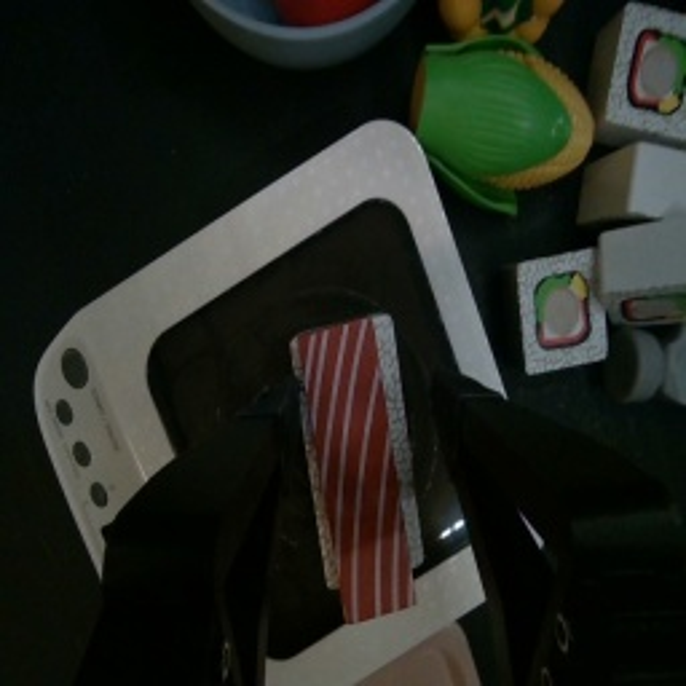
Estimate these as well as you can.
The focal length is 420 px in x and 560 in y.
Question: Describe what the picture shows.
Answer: A black gripper is positioned around a red-and-white striped toy sushi piece on a white-framed appliance with a dark top, with toy corn, other toy sushi pieces and a bowl around it on a dark surface.

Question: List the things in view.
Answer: toy sushi pieces, white kitchen appliance, toy corn, bowl with a red object, black gripper, pink object

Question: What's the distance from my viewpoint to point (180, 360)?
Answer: 16.6 cm

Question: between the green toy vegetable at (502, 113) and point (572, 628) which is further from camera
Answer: the green toy vegetable at (502, 113)

